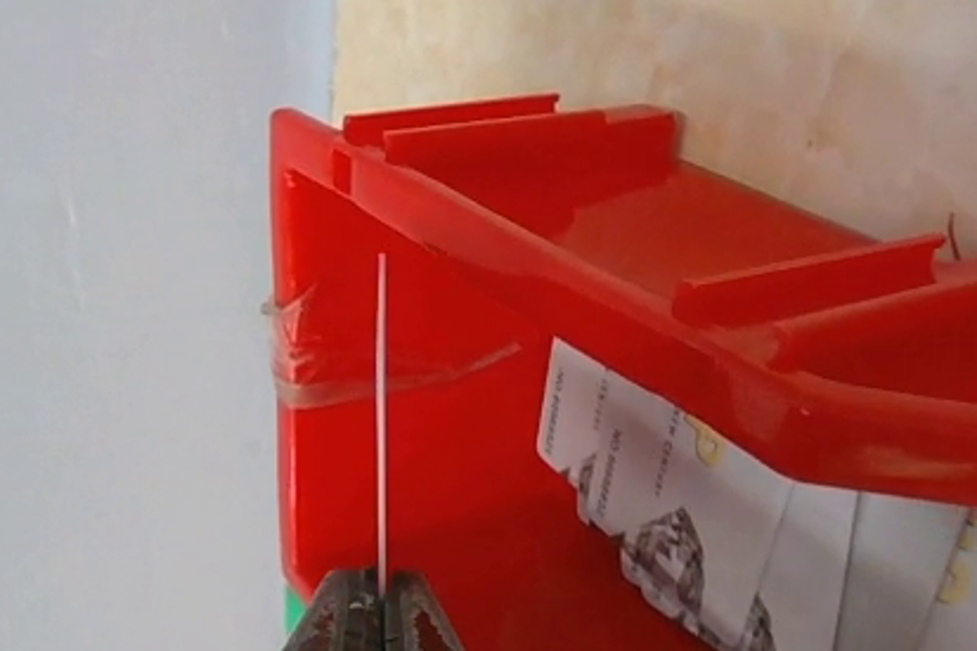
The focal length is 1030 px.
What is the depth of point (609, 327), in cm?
12.6
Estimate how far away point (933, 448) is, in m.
0.101
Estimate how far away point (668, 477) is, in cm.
22.8
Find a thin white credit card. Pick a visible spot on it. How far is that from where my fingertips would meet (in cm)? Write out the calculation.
Where the fingertips would meet: pixel (382, 591), depth ≈ 14.9 cm
Thin white credit card: pixel (907, 531), depth ≈ 17.9 cm
Ahead = object depth - fingertip depth = 17.9 - 14.9 = 3.0 cm
Right of the fingertips ≈ 9.1 cm
Down from the fingertips ≈ -0.6 cm
Total distance = √(ahead² + right² + down²) = √(3.0² + 9.1² + (-0.6)²) = 9.6 cm
